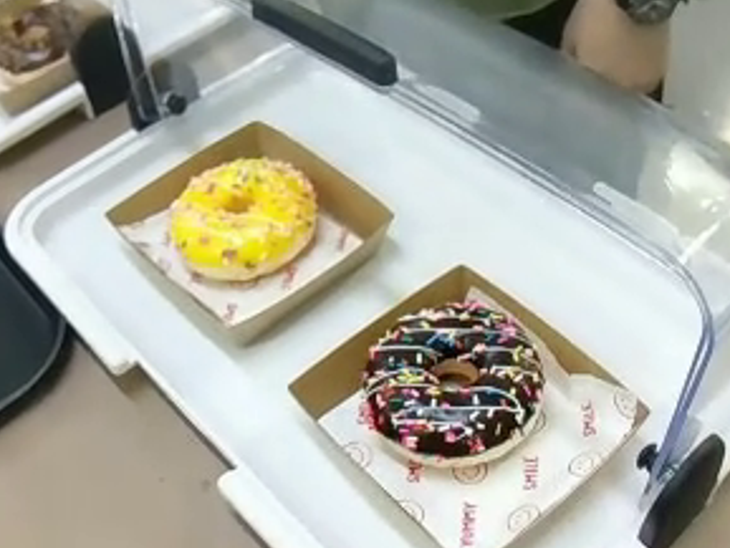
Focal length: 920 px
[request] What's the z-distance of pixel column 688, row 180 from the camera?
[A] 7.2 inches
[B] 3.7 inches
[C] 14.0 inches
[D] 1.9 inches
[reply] C
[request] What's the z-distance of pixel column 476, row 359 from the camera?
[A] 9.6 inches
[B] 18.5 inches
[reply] B
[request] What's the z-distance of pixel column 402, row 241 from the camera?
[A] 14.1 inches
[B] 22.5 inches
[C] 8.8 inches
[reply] B
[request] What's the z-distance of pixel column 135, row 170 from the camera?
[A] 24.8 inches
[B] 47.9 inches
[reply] A
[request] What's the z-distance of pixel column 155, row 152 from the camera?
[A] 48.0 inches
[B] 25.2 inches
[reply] B
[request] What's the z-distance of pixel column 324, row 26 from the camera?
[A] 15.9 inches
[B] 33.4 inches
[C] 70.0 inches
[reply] A
